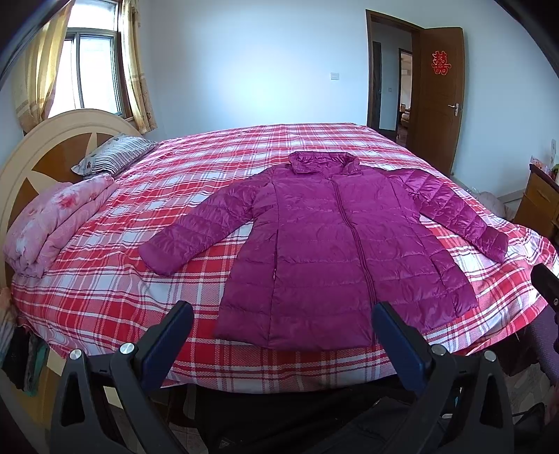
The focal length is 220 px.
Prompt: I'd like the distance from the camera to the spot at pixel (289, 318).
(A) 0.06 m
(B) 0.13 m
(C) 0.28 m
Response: (C) 0.28 m

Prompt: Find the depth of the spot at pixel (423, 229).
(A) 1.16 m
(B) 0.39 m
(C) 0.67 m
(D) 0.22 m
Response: (B) 0.39 m

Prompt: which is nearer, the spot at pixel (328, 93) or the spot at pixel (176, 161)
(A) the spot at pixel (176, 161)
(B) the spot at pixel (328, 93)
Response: (A) the spot at pixel (176, 161)

